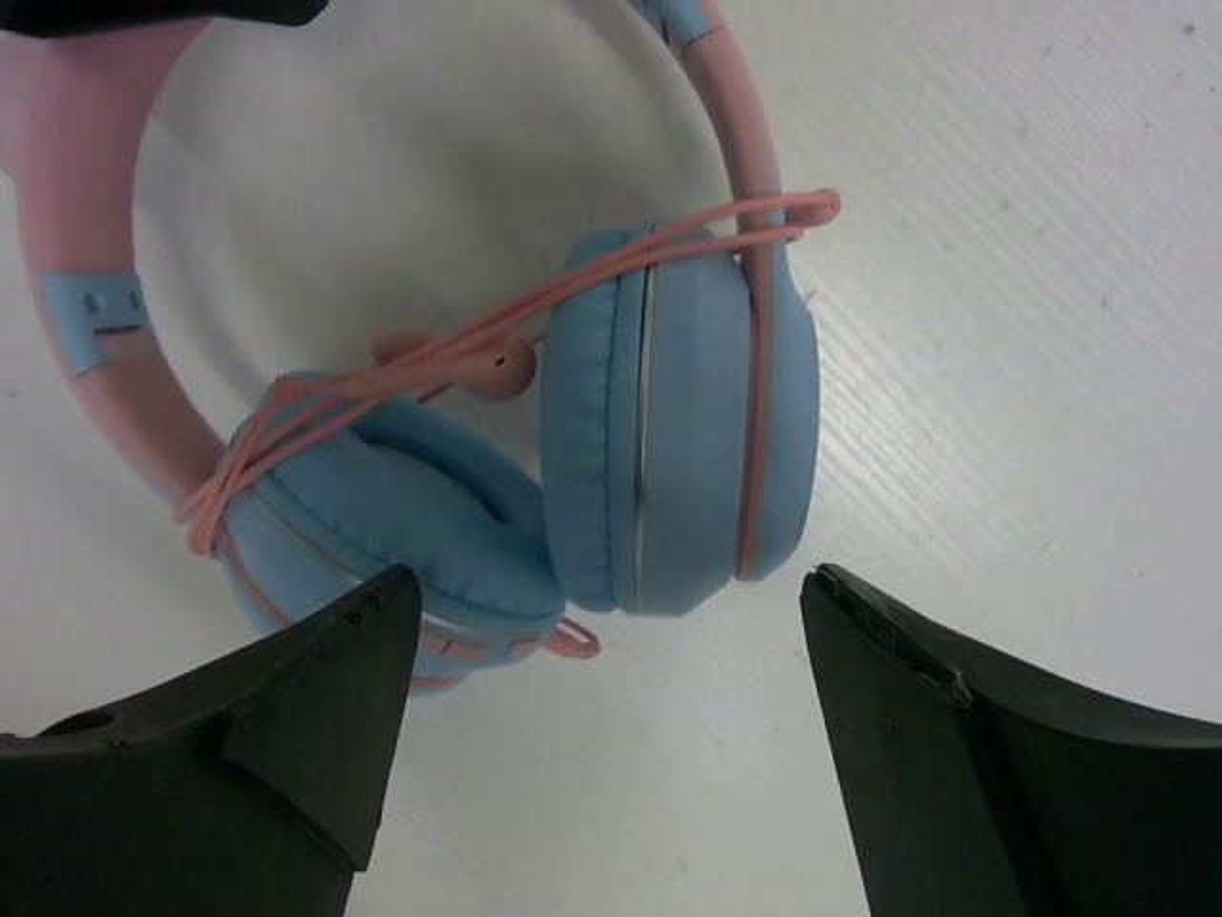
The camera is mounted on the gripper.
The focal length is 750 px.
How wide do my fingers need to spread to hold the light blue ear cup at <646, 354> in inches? Just about 1.5 in.
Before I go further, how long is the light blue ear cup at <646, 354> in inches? Roughly 2.8 in.
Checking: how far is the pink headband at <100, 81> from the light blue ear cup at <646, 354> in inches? Best guess: 4.7 in.
